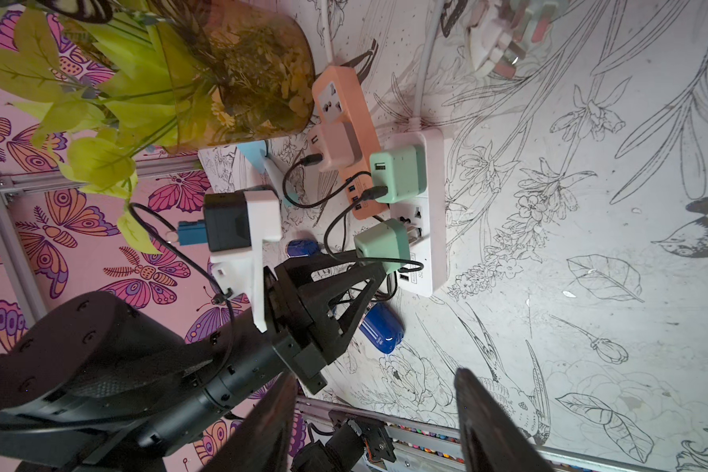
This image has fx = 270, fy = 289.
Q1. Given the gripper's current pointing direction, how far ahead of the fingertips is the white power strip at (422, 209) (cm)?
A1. 17.9 cm.

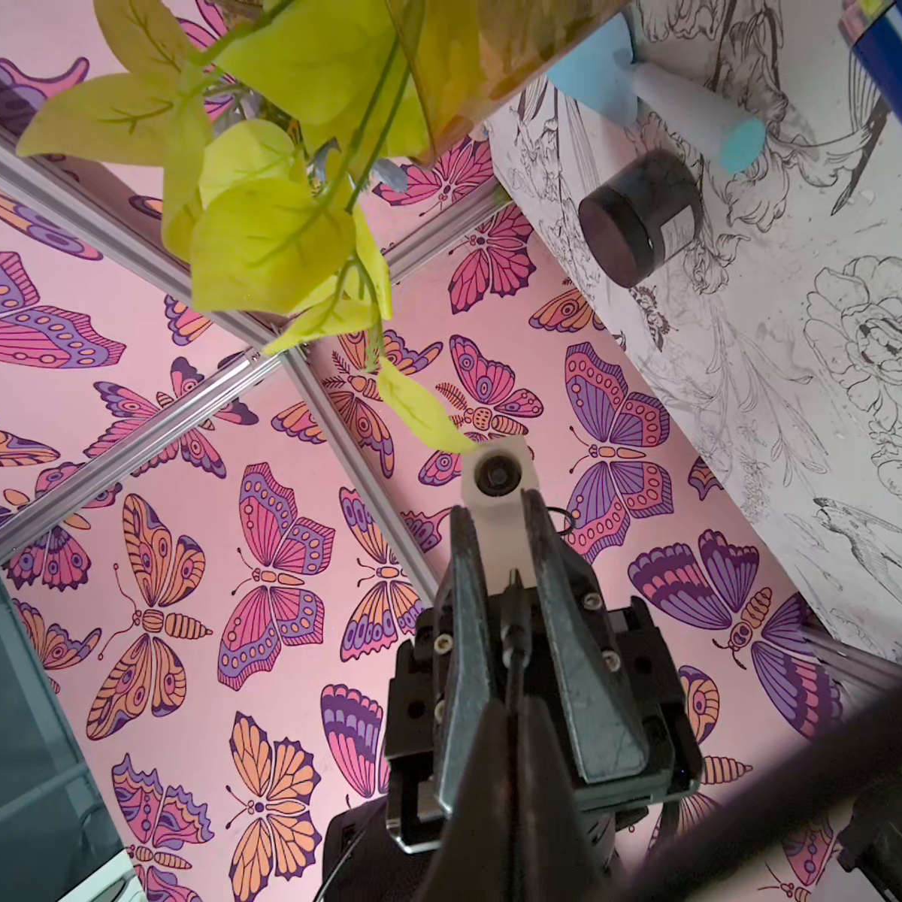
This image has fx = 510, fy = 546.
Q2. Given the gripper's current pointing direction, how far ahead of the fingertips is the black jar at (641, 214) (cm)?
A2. 30.6 cm.

